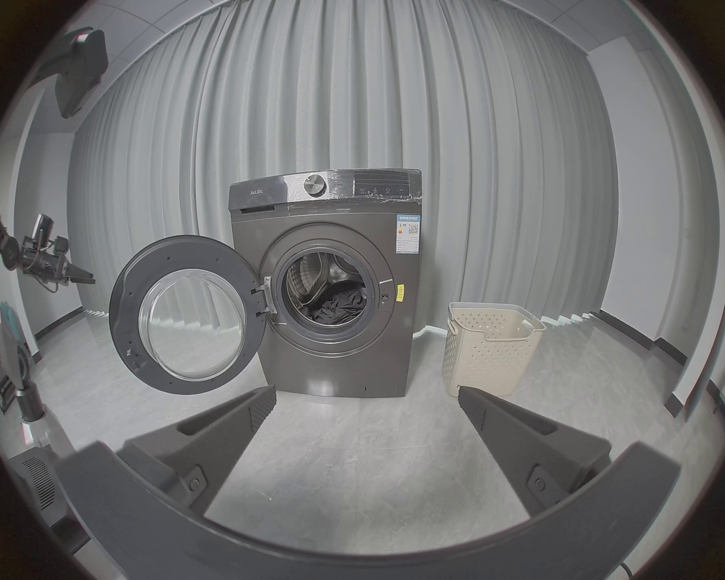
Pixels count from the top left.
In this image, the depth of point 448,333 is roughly 803 mm.
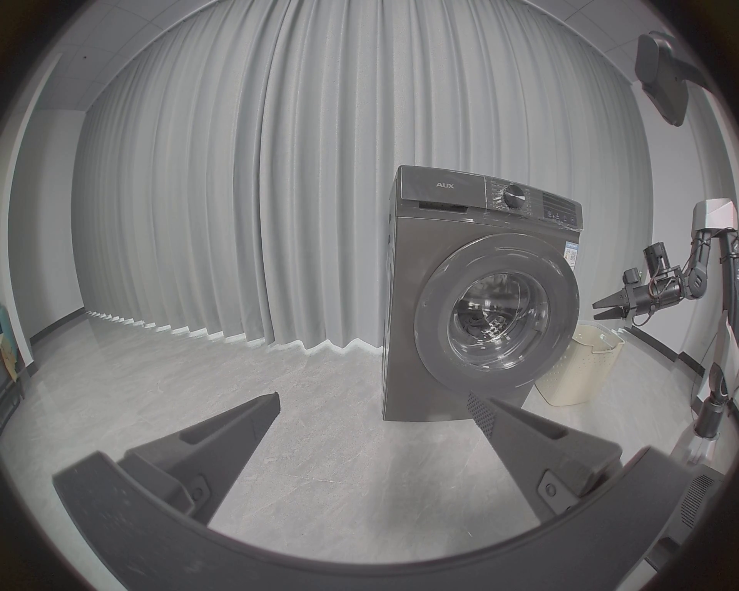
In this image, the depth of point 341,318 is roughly 1100 mm.
